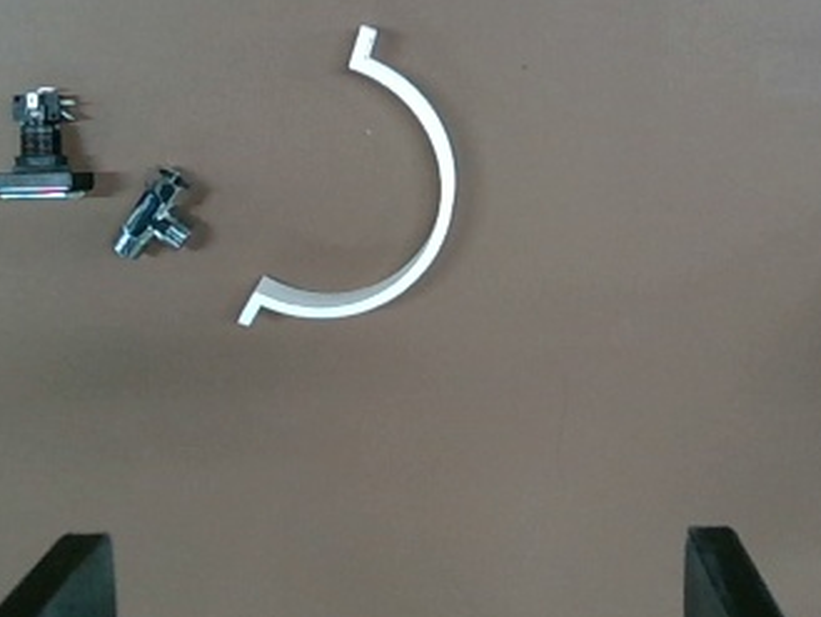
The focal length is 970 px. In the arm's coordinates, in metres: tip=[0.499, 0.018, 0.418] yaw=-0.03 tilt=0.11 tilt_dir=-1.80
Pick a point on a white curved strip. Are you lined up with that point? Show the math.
White curved strip: pixel (447, 183)
Where the gripper would land: (465, 149)
Gap right in the picture ≈ -0.010 m
Gap up in the picture ≈ -0.018 m
Picture right, in the arm's axes = (cos(yaw), sin(yaw)) = (cos(-0.03), sin(-0.03)) = (1.000, -0.030)
Picture up, in the arm's axes = (-sin(yaw), cos(yaw)) = (0.030, 1.000)
Move = gap right · picture right + gap up · picture up = -0.010 · (1.000, -0.030) + (-0.018) · (0.030, 1.000) = (-0.011, -0.018) m
Goal = tip + move = (0.499, 0.018) + (-0.011, -0.018) = (0.488, 0.000) m
Length of the move = √((-0.011)² + (-0.018)²) = 0.021 m
Lined up (within 0.02 m)? 0.021 ≥ 0.02, so no
